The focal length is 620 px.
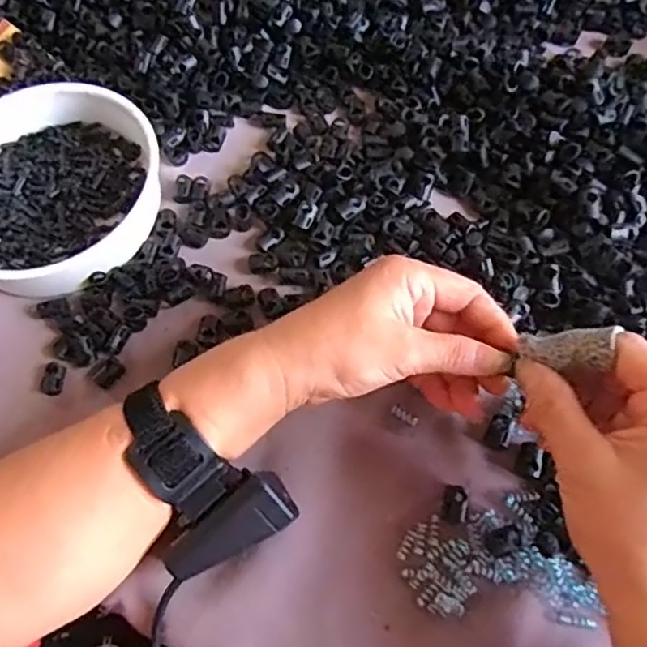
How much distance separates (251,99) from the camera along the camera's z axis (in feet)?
1.568

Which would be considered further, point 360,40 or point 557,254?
point 360,40

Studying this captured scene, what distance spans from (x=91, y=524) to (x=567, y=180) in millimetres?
365

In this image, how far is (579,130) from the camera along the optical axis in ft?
1.452

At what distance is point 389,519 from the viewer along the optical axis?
14.38 inches

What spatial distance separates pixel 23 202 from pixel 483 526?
0.372 metres

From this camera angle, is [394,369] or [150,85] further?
[150,85]

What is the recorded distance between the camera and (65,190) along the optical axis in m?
0.432

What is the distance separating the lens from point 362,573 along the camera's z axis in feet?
1.158

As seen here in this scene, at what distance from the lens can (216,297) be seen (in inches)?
16.24

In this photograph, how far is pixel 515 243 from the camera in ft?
1.392

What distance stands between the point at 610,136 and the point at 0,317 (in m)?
0.437

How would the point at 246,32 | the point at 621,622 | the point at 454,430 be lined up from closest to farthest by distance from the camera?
1. the point at 621,622
2. the point at 454,430
3. the point at 246,32

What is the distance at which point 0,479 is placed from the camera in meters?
0.294

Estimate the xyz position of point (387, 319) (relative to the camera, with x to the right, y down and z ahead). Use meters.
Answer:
(0.030, -0.003, 0.317)

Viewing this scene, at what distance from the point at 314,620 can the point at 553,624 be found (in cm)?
12.5

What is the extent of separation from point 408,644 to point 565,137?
33.4 centimetres

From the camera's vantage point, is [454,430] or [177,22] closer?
[454,430]

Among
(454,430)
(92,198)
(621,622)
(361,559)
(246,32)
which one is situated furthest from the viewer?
(246,32)

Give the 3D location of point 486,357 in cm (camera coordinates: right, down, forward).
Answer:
(8.2, 1.7, 33.6)

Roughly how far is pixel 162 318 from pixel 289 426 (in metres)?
0.112

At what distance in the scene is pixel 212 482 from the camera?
32.4 cm

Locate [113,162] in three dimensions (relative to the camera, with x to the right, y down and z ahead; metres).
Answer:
(-0.160, -0.122, 0.447)
